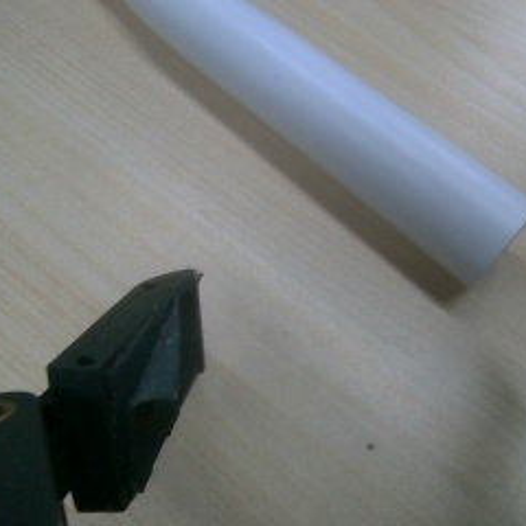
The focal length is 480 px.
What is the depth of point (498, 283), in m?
0.132
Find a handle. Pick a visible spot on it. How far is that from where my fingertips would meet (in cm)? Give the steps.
Where the fingertips would meet: at (372, 290), depth ≈ 11.2 cm
Handle: at (386, 165), depth ≈ 12.0 cm
Ahead = object depth − fingertip depth = 12.0 − 11.2 = 0.8 cm
Right of the fingertips ≈ 0.4 cm
Down from the fingertips ≈ -3.1 cm
Straight-line distance = √(ahead² + right² + down²) = √(0.8² + 0.4² + (-3.1)²) = 3.2 cm
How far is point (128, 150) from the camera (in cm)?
14.2
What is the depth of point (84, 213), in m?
0.133
